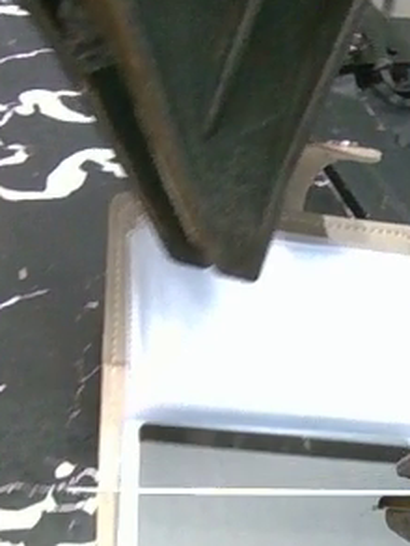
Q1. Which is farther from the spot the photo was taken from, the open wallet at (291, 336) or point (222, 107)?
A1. the open wallet at (291, 336)

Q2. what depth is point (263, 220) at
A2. 20.8 cm

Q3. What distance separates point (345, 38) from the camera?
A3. 19.8 cm

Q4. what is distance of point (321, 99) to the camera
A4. 20.2 cm

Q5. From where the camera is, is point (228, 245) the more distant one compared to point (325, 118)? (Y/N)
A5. N

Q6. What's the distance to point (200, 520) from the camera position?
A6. 21.0 cm

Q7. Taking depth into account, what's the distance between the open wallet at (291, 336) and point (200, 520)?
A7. 7.2 cm

